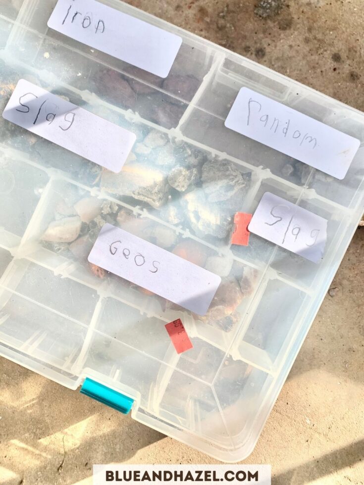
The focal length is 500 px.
What does the turquoise latch measure lengthwise? I need it in cm. A rough figure will do. Answer: 3
How long is the white paper label @ x=154, y=269? I need it in cm. A rough figure will do. Answer: 7
From where this photo was taken, how far away is the white rock @ x=63, y=230? I need it in cm. A rough figure will do. Answer: 27
Sanity check: how long is the white rock @ x=63, y=230 really? I need it in cm. A rough figure will do. Answer: 2
